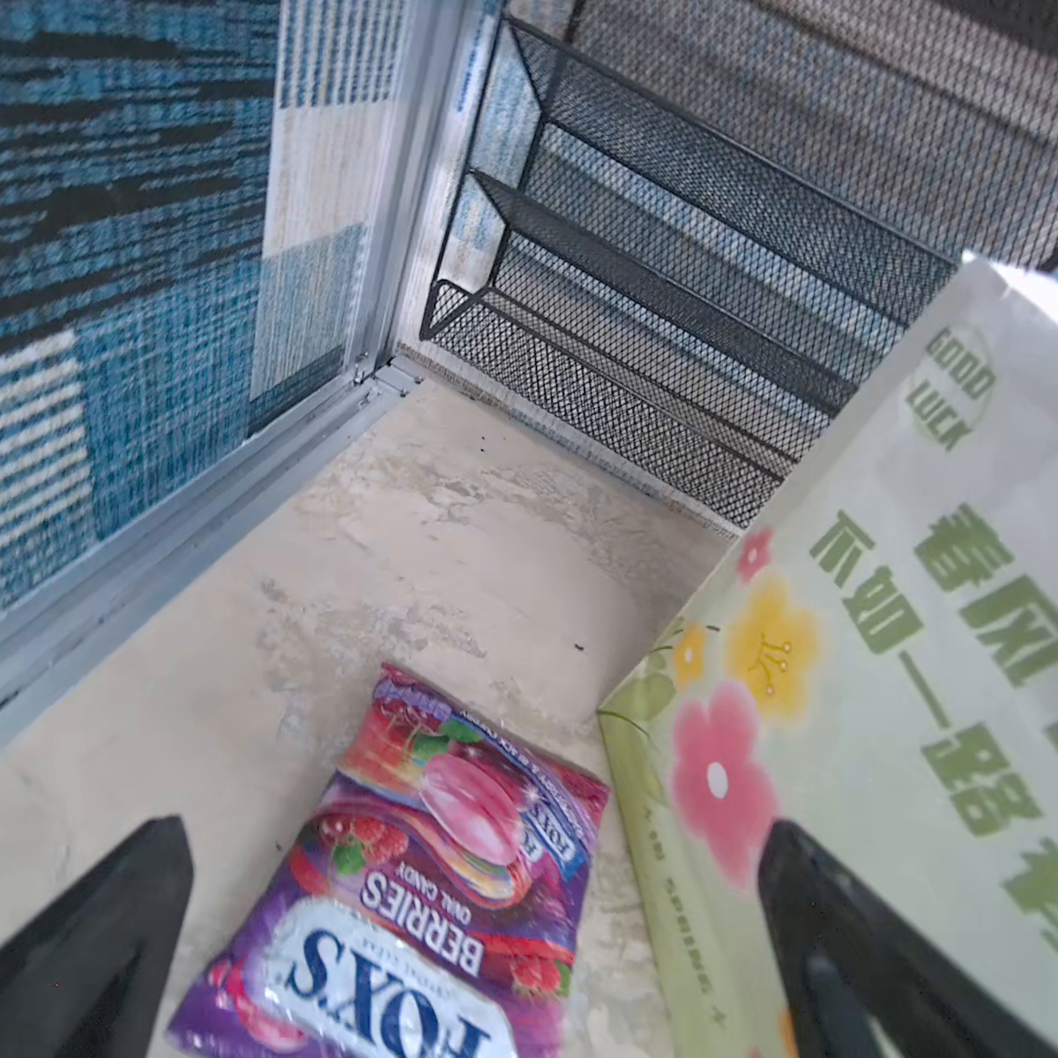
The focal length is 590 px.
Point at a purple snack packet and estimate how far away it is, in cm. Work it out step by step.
Location: (435, 871)
Endpoints: (286, 855), (561, 1009)
Size in pixels = √((561 - 286)² + (1009 - 855)²) = 315 px
Real size ≈ 12.2 cm
Depth = focal length · real size / size in pixels = 590 · 12.2 / 315 = 22.9 cm
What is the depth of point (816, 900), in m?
0.08
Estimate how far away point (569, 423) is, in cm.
52.4
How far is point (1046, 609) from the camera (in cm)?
13.3
